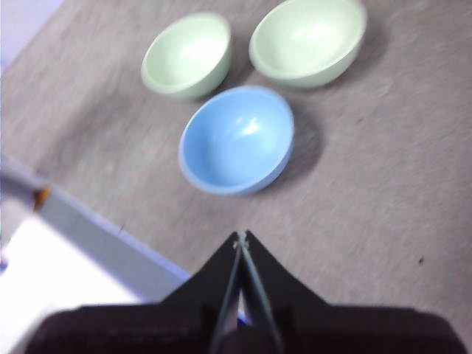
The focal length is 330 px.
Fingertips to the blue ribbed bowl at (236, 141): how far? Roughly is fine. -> 30 cm
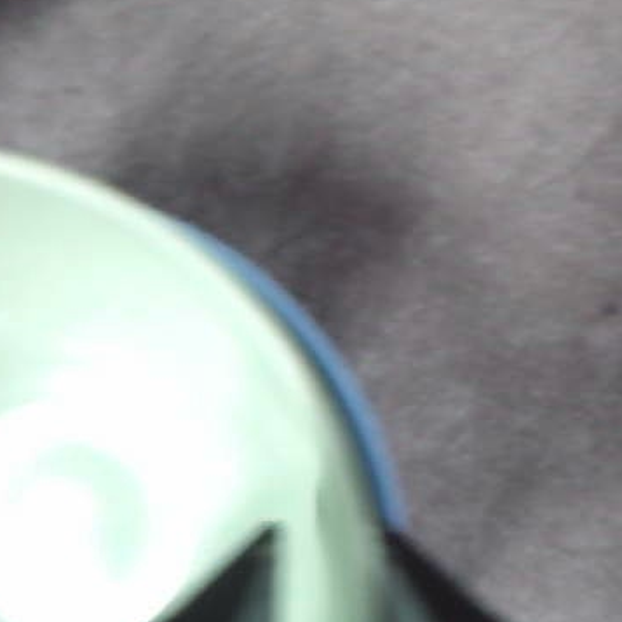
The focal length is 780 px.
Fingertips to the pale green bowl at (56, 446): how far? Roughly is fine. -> 8 cm
